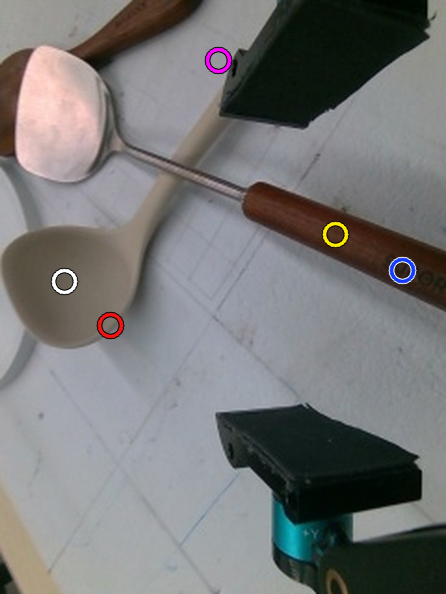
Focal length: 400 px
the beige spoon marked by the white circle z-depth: 9.8 inches
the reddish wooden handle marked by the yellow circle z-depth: 6.0 inches
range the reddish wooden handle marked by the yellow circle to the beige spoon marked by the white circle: 6.8 inches
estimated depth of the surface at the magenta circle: 8.8 inches
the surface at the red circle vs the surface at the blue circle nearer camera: The surface at the blue circle
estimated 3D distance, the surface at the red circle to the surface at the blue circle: 6.2 inches
